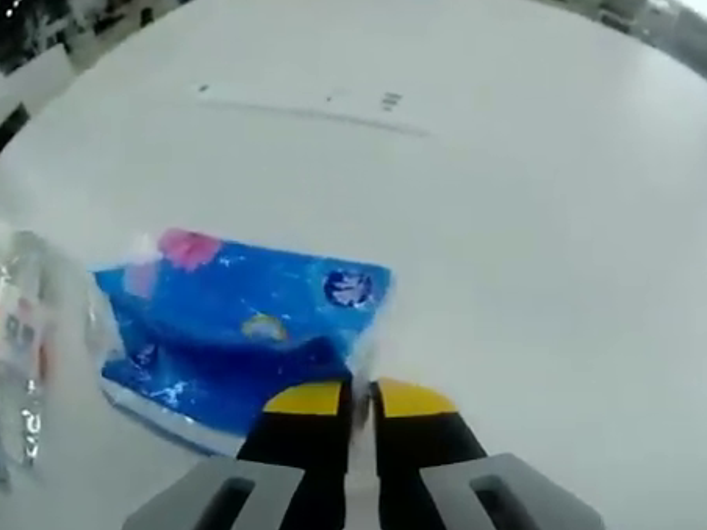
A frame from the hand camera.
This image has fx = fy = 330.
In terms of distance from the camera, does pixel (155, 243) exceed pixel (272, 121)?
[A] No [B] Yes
A
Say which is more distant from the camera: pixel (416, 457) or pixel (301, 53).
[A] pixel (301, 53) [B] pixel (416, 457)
A
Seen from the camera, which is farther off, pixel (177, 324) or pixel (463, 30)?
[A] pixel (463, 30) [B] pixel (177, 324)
A
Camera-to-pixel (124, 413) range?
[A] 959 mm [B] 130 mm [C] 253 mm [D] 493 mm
B
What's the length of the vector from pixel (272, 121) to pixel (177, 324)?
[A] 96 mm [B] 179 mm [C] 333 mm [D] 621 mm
B
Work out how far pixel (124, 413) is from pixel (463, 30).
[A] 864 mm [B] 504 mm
B
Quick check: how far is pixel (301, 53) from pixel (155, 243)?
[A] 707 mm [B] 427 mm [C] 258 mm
C
